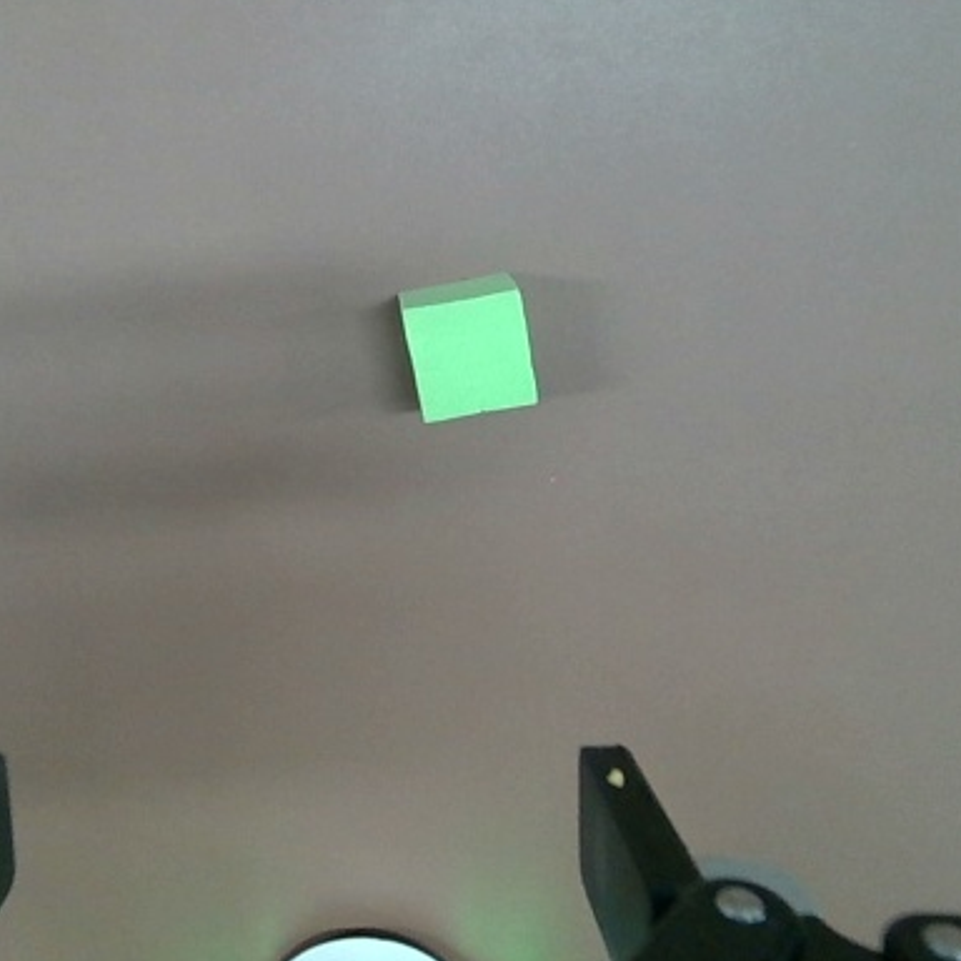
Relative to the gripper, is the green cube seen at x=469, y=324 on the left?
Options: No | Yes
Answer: No
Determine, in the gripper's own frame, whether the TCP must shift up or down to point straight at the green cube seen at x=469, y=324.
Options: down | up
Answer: up
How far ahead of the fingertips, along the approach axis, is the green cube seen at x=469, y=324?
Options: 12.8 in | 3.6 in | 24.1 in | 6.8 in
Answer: 12.8 in
